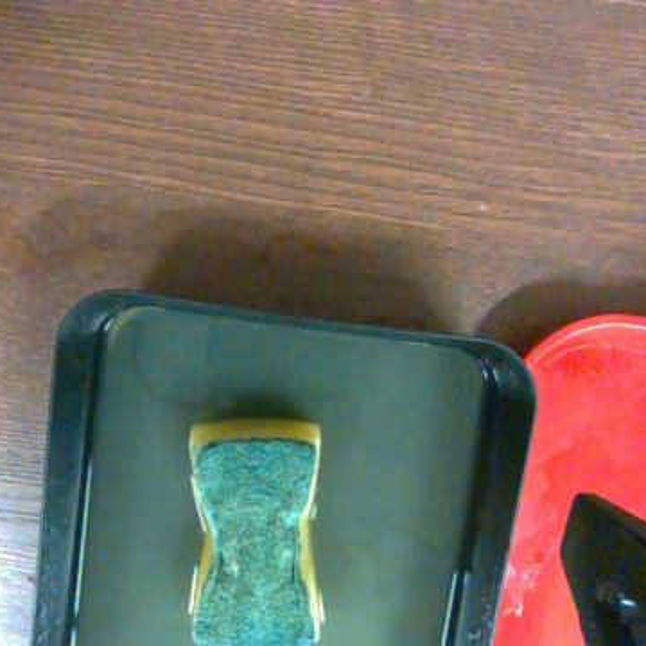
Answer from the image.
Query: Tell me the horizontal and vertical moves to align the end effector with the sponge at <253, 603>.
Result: left 1.1 cm, down 14.1 cm
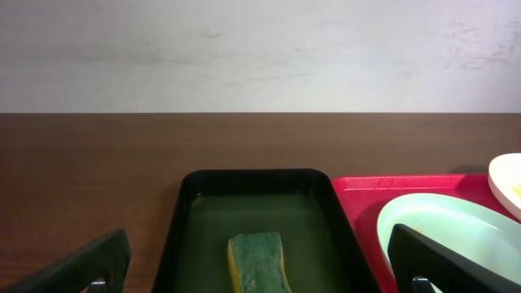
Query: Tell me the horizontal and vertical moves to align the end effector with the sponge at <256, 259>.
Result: left 0.4 cm, down 13.3 cm
